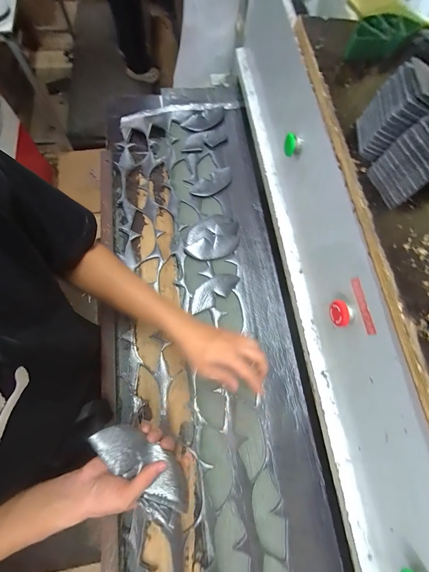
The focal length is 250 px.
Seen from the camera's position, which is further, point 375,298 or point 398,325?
point 375,298

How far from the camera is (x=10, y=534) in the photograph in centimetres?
29.7

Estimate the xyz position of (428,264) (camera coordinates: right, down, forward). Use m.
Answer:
(0.261, -0.027, 0.309)

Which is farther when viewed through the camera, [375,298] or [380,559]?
[380,559]

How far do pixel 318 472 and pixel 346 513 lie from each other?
0.090 m

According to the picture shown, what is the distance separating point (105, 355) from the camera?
1.733ft

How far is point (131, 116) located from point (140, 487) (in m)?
0.976

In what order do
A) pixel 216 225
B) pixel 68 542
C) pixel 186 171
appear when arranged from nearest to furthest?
1. pixel 216 225
2. pixel 186 171
3. pixel 68 542

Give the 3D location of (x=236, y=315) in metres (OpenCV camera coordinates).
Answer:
(0.052, 0.069, 0.596)

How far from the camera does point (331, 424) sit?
0.446 meters

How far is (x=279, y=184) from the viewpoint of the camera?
59.9cm

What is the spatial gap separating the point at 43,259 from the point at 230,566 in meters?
0.593

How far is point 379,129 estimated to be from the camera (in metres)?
0.317

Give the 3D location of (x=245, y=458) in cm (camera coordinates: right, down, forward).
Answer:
(6.1, 34.4, 50.4)

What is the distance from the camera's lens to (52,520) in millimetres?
308

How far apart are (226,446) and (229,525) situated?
0.412ft

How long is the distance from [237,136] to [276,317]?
0.560 m

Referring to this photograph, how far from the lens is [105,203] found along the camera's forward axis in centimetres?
62.7

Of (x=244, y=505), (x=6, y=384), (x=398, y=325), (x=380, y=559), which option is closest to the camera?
(x=6, y=384)

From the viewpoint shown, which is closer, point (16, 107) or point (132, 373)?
point (132, 373)

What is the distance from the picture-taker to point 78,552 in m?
1.200

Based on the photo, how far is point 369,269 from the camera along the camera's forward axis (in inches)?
13.26

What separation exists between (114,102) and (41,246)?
31.82 inches
